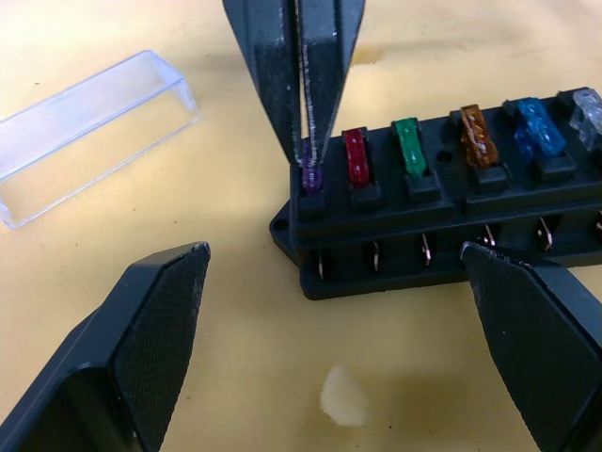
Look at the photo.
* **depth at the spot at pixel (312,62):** 0.082 metres
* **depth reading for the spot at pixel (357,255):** 0.109 metres
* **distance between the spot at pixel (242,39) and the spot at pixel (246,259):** 0.069 metres
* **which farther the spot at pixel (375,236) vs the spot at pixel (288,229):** The spot at pixel (288,229)
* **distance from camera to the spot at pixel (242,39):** 0.083 metres
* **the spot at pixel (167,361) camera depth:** 0.071 metres
